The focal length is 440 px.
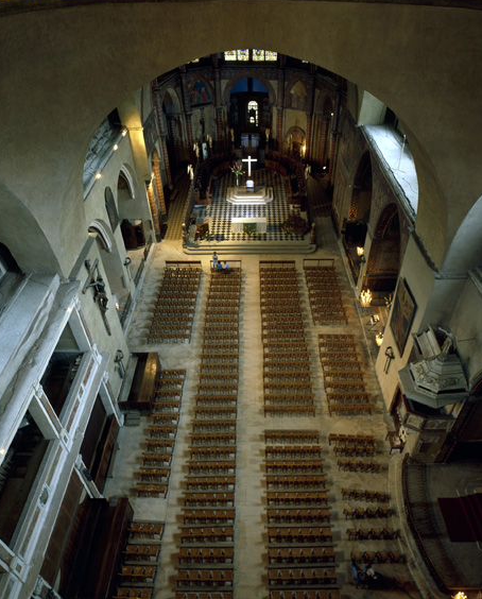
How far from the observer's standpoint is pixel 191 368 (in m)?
16.5

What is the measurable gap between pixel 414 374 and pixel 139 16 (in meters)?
10.5

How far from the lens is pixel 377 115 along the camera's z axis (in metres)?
17.9

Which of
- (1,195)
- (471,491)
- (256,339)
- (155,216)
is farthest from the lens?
(155,216)

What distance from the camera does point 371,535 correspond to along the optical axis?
11.8 metres

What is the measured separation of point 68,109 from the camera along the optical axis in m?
9.88

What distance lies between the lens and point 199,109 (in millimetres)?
27976

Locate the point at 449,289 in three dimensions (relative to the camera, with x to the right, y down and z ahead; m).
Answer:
(5.26, -0.26, 10.93)

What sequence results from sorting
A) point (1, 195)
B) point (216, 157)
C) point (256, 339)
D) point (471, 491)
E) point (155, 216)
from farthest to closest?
1. point (216, 157)
2. point (155, 216)
3. point (256, 339)
4. point (471, 491)
5. point (1, 195)

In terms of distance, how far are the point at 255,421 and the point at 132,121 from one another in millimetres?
13434

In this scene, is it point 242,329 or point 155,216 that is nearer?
point 242,329

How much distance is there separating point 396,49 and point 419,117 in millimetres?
1506

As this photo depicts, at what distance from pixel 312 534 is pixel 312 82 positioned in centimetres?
2348

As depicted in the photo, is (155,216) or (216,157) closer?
(155,216)

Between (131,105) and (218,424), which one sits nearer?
(218,424)

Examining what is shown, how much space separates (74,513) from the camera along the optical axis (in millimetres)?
11372

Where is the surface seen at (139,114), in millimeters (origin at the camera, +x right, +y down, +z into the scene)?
(-4354, -7966, 18681)

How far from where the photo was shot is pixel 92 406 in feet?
41.1

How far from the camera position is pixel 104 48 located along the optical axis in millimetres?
9755

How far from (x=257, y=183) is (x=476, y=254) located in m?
18.5

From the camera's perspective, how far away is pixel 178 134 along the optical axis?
91.5 feet

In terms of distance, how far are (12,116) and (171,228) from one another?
50.5 ft

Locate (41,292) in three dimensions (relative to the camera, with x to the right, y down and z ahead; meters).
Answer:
(-4.78, -0.17, 10.55)
